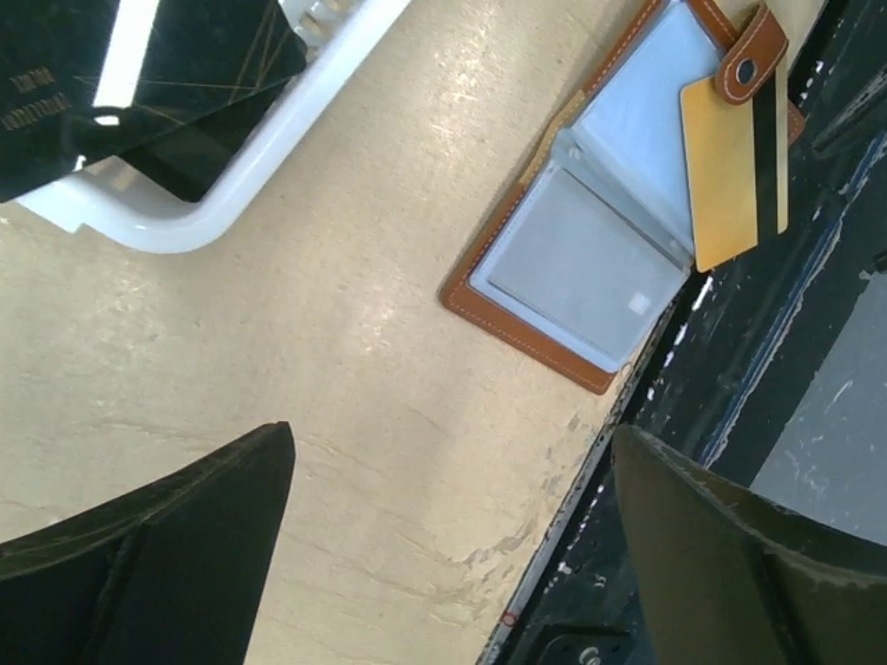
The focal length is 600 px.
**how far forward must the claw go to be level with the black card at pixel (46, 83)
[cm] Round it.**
6 cm

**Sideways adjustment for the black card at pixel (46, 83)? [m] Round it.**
left 0.10 m

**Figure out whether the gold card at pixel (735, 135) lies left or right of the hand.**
right

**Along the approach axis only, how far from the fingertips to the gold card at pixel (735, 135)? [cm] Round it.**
15 cm

